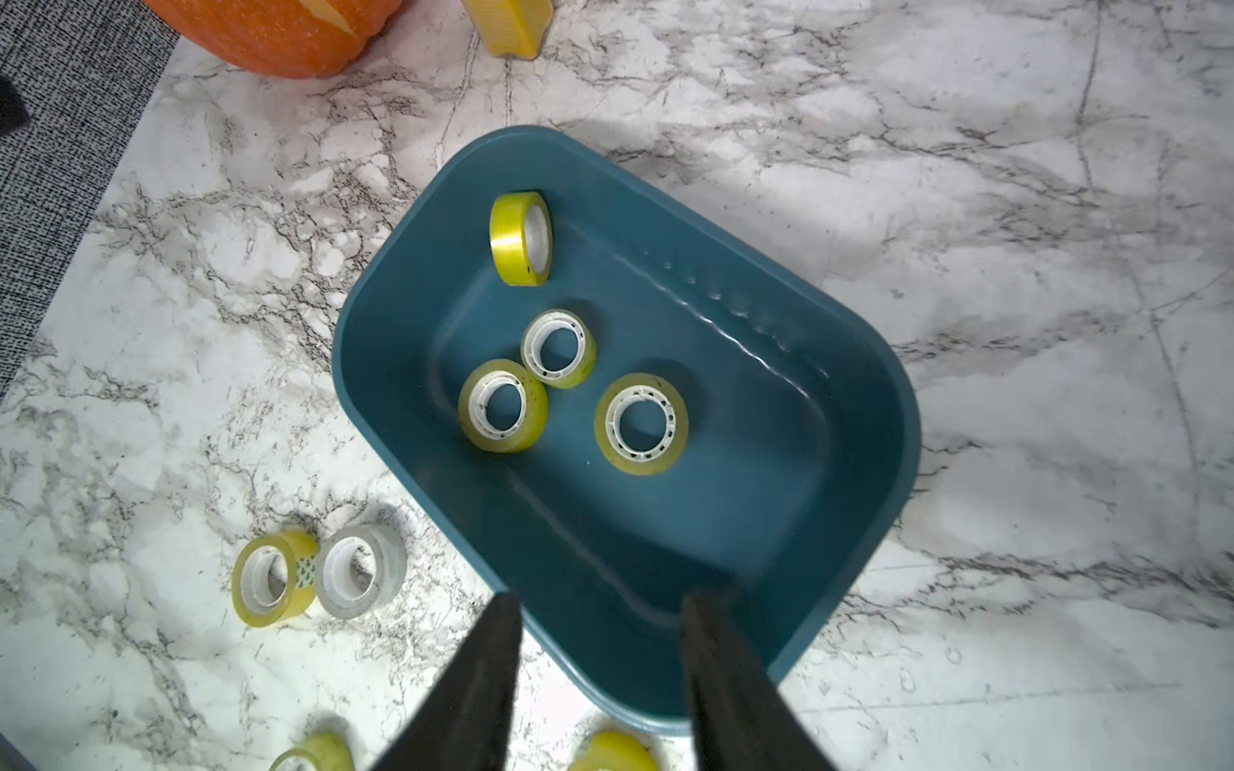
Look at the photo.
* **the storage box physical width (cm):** 16.5
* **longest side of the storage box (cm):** 24.8
